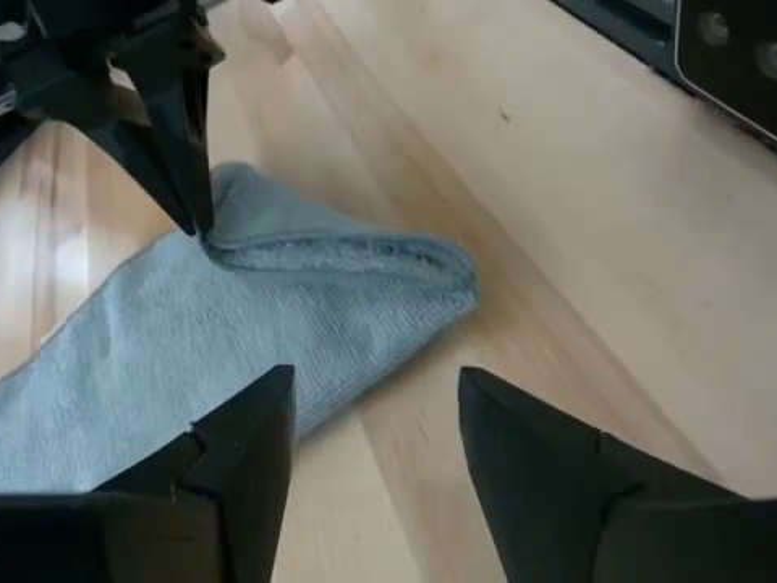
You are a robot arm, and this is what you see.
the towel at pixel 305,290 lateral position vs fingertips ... Left: 2.0 cm.
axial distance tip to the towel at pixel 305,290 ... 9.4 cm.
